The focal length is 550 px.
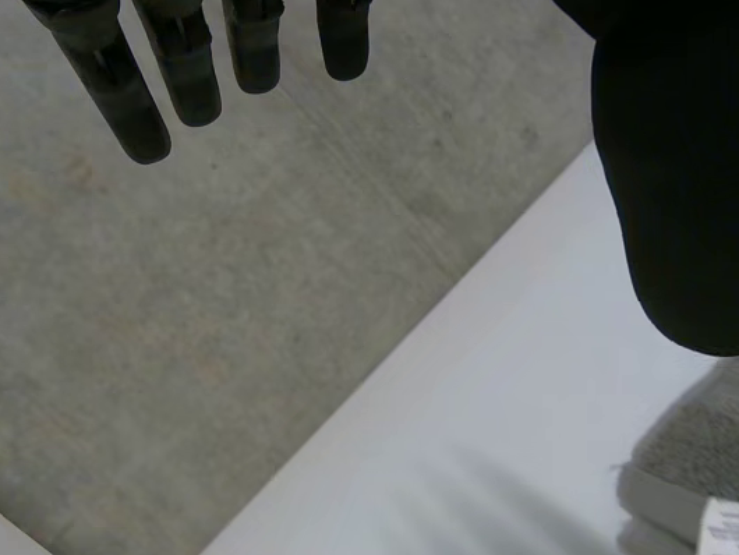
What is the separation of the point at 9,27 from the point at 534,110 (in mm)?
643

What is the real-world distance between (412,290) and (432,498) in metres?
0.350

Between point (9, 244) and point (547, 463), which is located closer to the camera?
point (547, 463)

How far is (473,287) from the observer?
2.204 feet

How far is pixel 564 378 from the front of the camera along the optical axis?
39.4 centimetres

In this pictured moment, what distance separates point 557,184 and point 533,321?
321 mm

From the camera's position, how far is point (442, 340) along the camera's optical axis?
0.611 metres

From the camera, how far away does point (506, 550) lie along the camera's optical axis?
12.22 inches

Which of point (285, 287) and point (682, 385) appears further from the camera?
point (285, 287)

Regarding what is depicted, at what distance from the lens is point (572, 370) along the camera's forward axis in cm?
39.6

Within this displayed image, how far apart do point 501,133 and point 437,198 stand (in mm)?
132

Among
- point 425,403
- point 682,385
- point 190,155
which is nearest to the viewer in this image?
point 682,385

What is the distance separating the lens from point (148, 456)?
0.627 metres

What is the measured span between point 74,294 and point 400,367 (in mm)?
377

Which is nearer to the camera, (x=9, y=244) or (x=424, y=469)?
(x=424, y=469)

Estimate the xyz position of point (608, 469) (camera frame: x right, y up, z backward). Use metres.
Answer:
(0.133, -0.107, -0.303)

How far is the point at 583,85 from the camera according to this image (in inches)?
30.84

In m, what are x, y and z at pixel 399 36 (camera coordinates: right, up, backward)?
(0.038, 0.309, -0.704)

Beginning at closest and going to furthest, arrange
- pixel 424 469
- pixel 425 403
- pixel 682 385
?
1. pixel 682 385
2. pixel 424 469
3. pixel 425 403

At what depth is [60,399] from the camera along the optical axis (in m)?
0.600

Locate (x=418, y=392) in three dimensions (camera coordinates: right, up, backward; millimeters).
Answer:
(50, -116, -553)

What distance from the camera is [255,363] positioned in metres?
0.660

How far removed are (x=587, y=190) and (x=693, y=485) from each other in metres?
0.446
